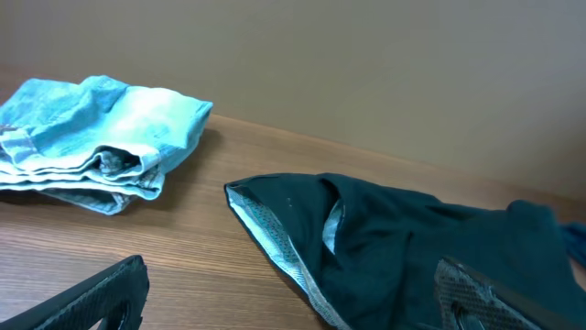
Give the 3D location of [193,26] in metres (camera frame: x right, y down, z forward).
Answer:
(-0.172, -0.239, 0.506)

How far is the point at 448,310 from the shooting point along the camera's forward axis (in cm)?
8.8

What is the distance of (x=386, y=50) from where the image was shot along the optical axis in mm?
553

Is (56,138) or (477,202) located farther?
(477,202)

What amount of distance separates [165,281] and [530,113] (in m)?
0.777

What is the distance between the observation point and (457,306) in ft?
0.273

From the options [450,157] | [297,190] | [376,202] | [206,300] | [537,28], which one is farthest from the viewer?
[450,157]

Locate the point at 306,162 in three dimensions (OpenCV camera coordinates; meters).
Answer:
(0.022, -0.006, 0.537)

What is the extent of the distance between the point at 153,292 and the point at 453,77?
2.050 feet

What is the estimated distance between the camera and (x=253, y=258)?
31.7 cm

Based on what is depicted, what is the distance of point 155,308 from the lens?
0.242 m

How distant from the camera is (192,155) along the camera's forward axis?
44.8 centimetres

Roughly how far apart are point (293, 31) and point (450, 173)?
0.482m

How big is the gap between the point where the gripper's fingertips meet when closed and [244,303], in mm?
202

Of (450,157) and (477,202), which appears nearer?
(477,202)

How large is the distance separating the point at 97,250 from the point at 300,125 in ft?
1.431

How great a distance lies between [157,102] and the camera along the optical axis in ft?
1.462

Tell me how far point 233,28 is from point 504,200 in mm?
674

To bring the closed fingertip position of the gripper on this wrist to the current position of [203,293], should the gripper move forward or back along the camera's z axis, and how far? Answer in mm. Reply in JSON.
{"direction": "forward", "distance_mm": 171}

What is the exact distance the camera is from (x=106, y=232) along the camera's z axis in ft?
0.949

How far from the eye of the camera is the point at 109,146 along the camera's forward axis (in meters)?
0.272

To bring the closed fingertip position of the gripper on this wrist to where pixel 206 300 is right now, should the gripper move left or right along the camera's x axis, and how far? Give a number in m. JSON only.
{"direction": "left", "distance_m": 0.077}

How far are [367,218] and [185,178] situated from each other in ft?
0.795

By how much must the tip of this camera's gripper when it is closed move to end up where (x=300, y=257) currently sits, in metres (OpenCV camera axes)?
(0.007, 0.050, 0.179)

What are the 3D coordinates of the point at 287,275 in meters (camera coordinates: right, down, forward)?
(-0.008, 0.114, 0.310)

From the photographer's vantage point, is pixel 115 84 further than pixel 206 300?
Yes

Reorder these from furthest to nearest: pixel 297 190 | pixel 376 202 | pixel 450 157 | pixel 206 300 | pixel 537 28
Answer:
1. pixel 450 157
2. pixel 537 28
3. pixel 376 202
4. pixel 297 190
5. pixel 206 300
